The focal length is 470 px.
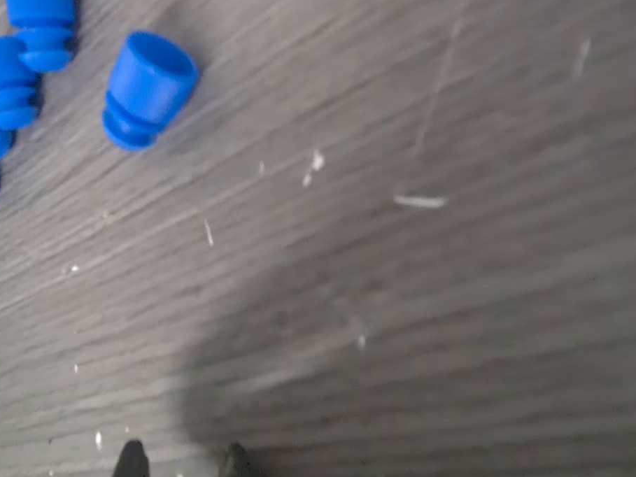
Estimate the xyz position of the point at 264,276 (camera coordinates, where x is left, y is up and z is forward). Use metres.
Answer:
(0.011, -0.007, 0.092)

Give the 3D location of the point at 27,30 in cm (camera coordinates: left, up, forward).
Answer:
(6.6, 4.5, 9.3)

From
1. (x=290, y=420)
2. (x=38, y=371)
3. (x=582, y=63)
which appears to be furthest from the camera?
(x=38, y=371)

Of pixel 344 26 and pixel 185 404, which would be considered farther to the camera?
pixel 185 404

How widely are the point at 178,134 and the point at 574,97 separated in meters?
0.067

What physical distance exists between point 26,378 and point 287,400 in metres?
0.084

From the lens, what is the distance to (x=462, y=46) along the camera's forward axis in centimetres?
7.5

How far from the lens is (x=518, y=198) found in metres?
0.076

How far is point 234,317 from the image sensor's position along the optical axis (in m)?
0.095

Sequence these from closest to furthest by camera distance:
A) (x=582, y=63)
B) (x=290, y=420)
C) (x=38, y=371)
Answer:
(x=582, y=63) → (x=290, y=420) → (x=38, y=371)

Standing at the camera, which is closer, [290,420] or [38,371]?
[290,420]

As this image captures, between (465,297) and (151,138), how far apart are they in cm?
6.4

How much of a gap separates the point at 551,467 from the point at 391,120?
51 mm

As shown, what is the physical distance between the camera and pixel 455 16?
0.246ft

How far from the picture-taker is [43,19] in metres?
0.093

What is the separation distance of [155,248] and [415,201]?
56mm

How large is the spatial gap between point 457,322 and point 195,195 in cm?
5.2

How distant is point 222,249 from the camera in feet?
0.310

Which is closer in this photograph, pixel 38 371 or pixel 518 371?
pixel 518 371

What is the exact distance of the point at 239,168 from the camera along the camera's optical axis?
0.298 ft

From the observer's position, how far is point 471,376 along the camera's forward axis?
81 millimetres

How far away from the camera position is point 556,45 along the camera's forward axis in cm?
7.1

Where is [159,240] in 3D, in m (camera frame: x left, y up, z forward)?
(0.036, -0.001, 0.100)
